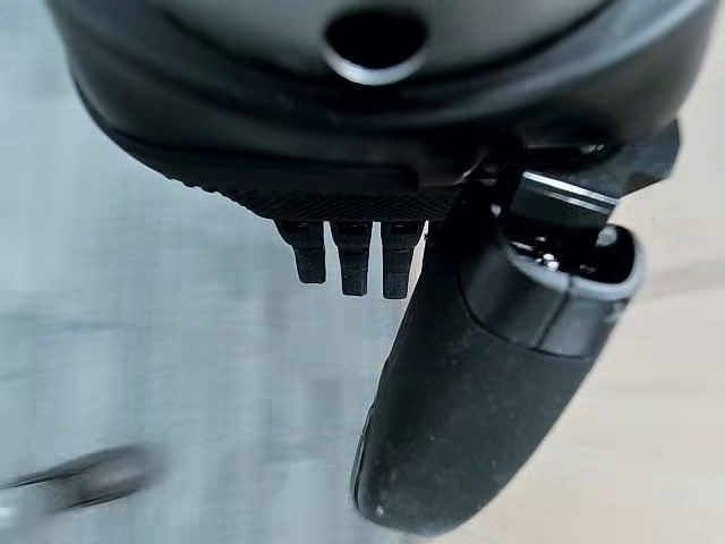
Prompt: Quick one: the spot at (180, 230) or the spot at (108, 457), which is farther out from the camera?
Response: The spot at (180, 230).

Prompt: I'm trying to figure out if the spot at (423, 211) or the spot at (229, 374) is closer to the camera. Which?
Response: The spot at (423, 211).

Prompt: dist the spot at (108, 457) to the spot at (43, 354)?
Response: 16.7cm.

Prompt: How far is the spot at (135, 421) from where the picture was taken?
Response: 49.9cm.

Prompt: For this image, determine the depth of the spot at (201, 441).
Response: 52.9cm.

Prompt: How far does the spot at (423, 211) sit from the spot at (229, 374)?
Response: 57.0cm.

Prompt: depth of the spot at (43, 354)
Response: 46.7cm.

